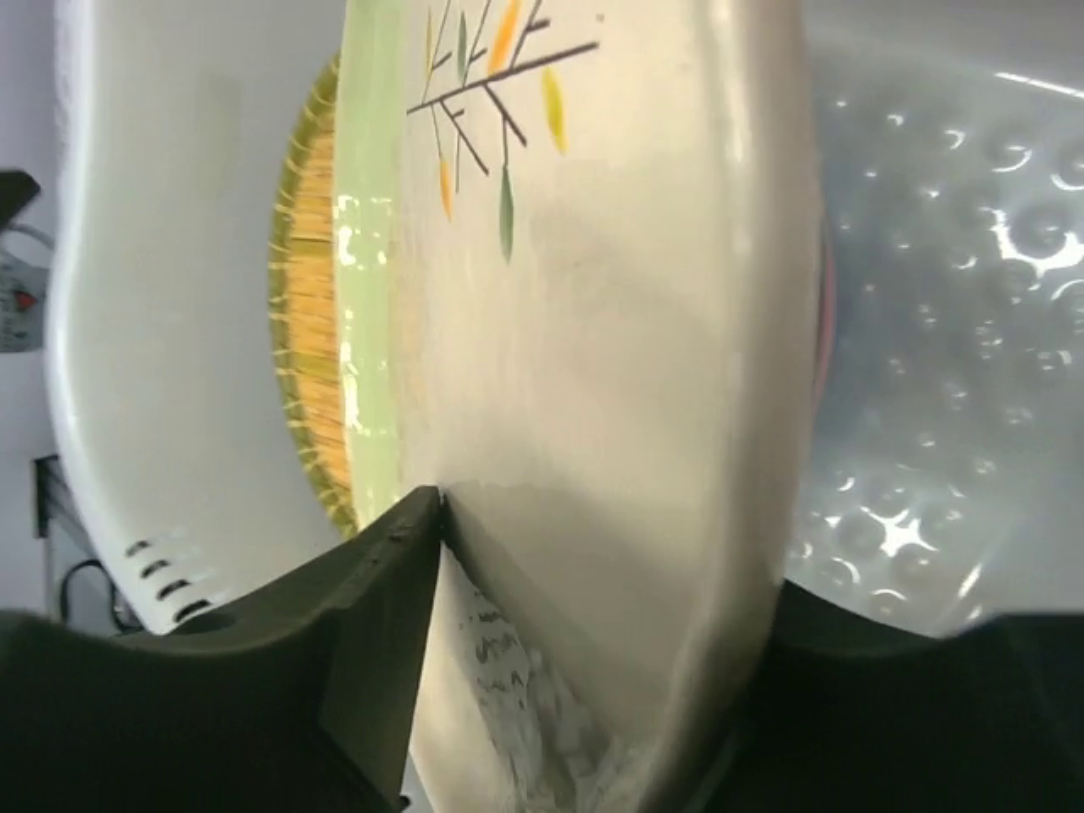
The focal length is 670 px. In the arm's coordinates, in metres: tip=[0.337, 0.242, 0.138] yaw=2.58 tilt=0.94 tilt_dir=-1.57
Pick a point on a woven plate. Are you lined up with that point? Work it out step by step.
Woven plate: at (298, 261)
Where the gripper would land, going straight down: (536, 499)
Error right in the image ≈ -0.134 m
Error up in the image ≈ 0.063 m
Image right, in the arm's axes = (cos(yaw), sin(yaw)) = (cos(2.58), sin(2.58)) = (-0.846, 0.533)
Image up, in the arm's axes = (-sin(yaw), cos(yaw)) = (-0.533, -0.846)
Move = error right × image right + error up × image up = -0.134 × (-0.846, 0.533) + 0.063 × (-0.533, -0.846) = (0.080, -0.125) m
Goal = tip + move = (0.337, 0.242) + (0.080, -0.125) = (0.417, 0.117) m
Distance to move = √(0.080² + (-0.125)²) = 0.148 m
Lined up (within 0.02 m)? 0.148 ≥ 0.02, so no
